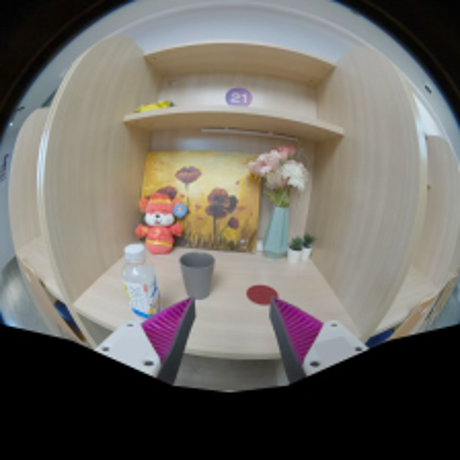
Between the orange plush toy and the wooden desk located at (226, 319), the one that comes first in depth is the wooden desk.
Between the small red coaster and the flower painting, the one that comes first in depth is the small red coaster.
Between the shelf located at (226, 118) and the number sticker, the one that comes first in depth is the shelf.
Between the grey cup and the small plant, the one that comes first in depth is the grey cup.
For the grey cup, the width is 2.7 in.
